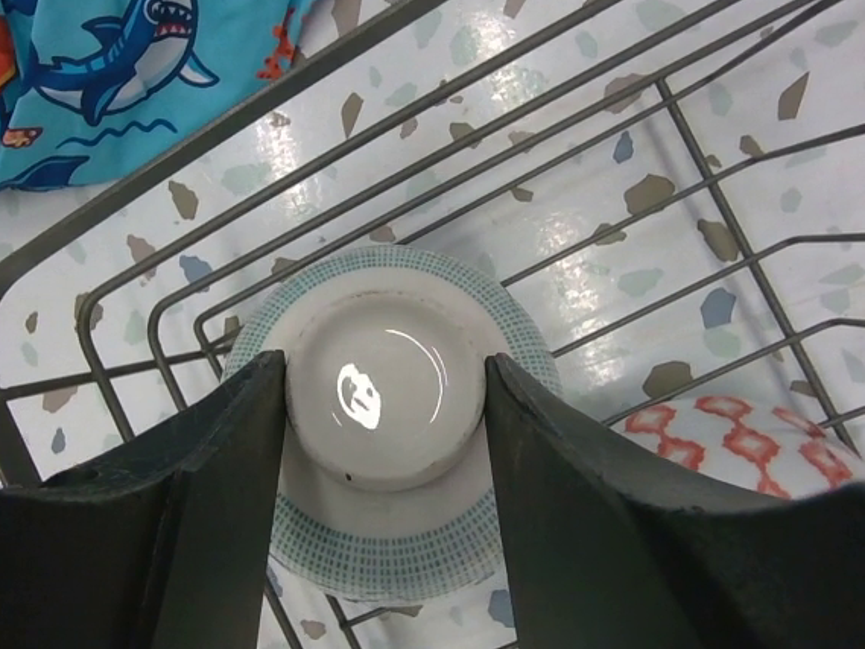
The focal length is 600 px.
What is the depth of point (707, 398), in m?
0.201
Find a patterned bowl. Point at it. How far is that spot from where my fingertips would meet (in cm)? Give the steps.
Where the fingertips would meet: at (385, 368), depth: about 14.9 cm
Patterned bowl: at (394, 534), depth: about 13.8 cm
Ahead = object depth - fingertip depth = 13.8 - 14.9 = -1.1 cm
Right of the fingertips: about 0.2 cm
Down from the fingertips: about 3.7 cm
Total distance = sqrt(ahead^2 + right^2 + down^2) = sqrt((-1.1)^2 + 0.2^2 + 3.7^2) = 3.9 cm
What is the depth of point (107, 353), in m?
0.267
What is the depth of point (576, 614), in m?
0.077
